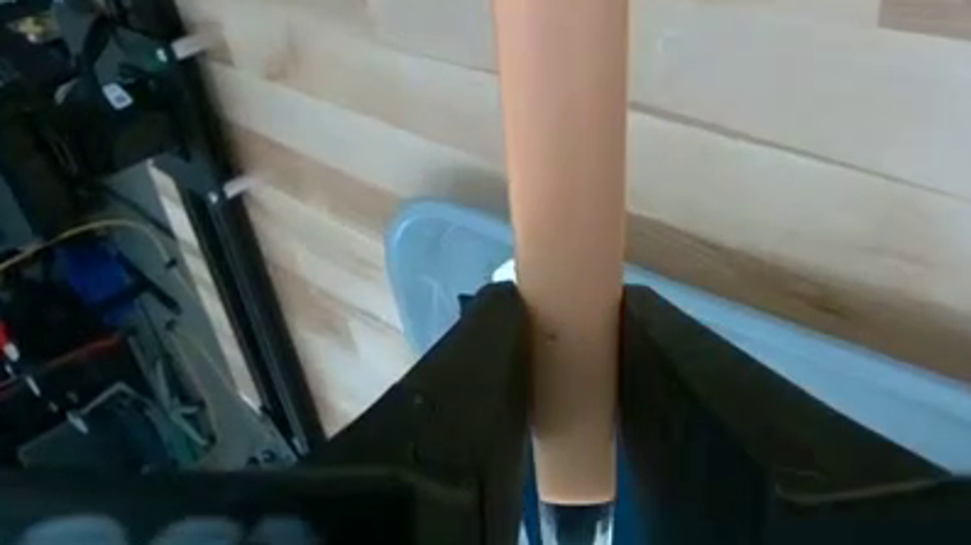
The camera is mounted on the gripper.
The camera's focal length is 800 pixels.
Q: How far is the orange-handled utensil at pixel 558,57 from the end of the gripper fingers? I need it in millimeters.
A: 43
